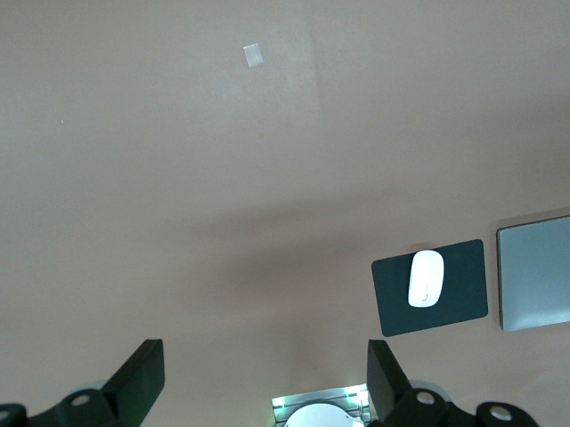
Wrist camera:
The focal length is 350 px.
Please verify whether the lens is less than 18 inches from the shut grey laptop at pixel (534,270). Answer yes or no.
No.
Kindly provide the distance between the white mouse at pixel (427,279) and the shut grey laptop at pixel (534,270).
8.0 inches.
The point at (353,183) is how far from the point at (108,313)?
20.2 inches.
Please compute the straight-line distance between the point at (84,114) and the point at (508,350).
35.1 inches.
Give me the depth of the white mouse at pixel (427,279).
24.3 inches.
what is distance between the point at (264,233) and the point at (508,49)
19.4 inches.
